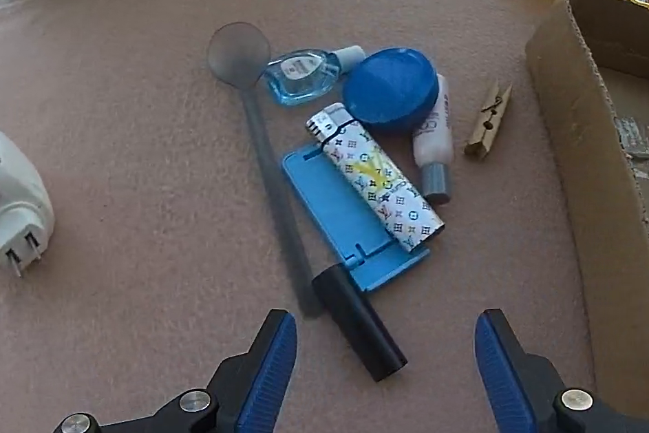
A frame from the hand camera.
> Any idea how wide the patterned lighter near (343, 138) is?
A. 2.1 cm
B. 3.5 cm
A
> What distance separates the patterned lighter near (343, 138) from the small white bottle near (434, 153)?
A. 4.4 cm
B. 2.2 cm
A
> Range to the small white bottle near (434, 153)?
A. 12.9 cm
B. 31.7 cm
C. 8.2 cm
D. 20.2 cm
D
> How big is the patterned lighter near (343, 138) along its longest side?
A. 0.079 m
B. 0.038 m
A
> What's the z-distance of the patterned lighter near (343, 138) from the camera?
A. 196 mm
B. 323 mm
A
